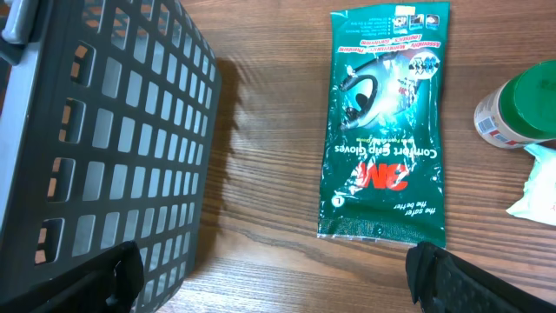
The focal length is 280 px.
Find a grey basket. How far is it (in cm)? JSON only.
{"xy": [109, 111], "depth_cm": 19.5}
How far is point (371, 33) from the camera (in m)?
0.352
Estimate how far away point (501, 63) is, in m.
0.327
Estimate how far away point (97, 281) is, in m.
0.073
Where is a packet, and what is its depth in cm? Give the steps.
Pixel: (383, 172)
Opposite edges: (327, 123), (439, 124)
Size in the image = √((439 − 327)² + (124 − 123)²) = 112 px
Physical size ≈ 12.6 cm
Distance = focal length × physical size ÷ size in the image = 280 × 12.6 ÷ 112 = 31.5 cm
